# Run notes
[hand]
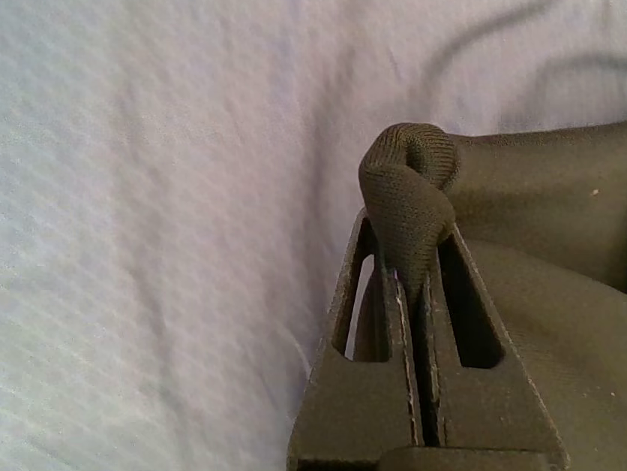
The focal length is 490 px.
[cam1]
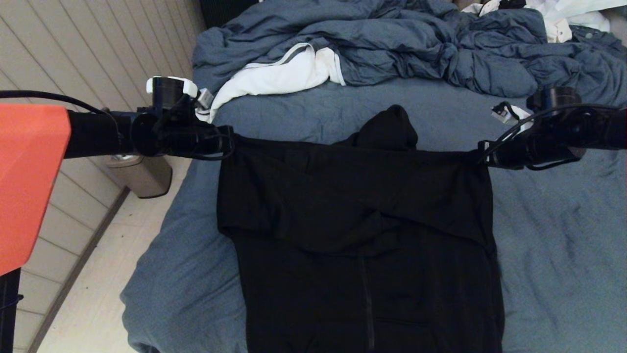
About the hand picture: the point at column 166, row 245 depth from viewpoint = 196mm
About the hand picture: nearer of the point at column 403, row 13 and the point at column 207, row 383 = the point at column 207, row 383
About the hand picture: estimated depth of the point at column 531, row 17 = 252mm
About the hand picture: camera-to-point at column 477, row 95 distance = 237mm
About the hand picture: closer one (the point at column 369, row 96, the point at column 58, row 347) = the point at column 58, row 347
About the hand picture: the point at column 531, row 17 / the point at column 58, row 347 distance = 269mm
